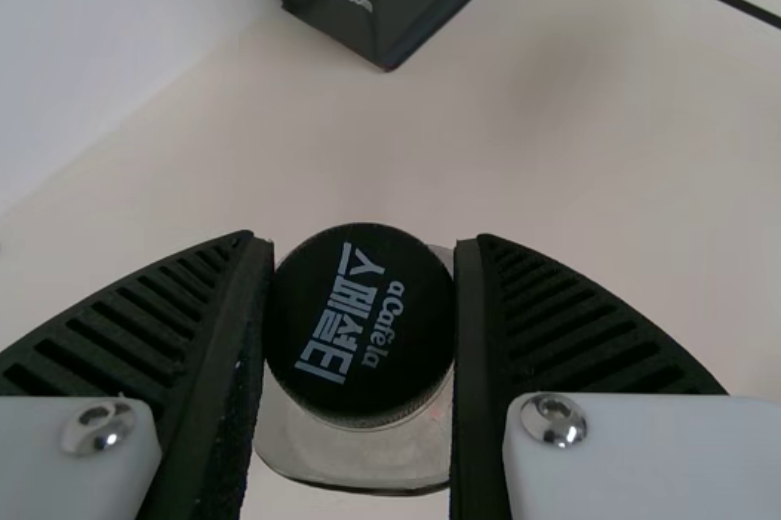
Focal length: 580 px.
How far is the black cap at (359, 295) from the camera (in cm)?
11.3
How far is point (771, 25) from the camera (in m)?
0.542
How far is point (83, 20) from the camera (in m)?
0.391
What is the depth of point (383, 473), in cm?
11.8
